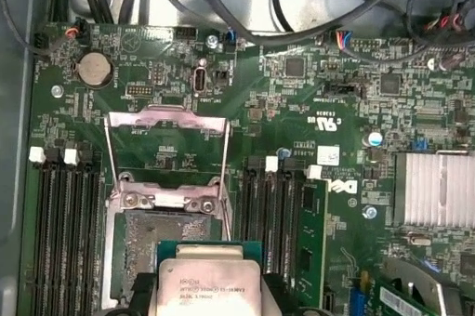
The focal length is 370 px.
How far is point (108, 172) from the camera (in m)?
0.23
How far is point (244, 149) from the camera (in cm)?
22.4
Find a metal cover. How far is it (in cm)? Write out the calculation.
Location: (438, 186)
Opposite edges: (437, 226), (440, 155)
Span in pixels = √((440 − 437)² + (226 − 155)²) = 71 px
Physical span ≈ 4.1 cm
Distance from the camera = focal length × physical span / span in pixels = 370 × 4.1 / 71 = 21.4 cm
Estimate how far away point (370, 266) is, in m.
0.22
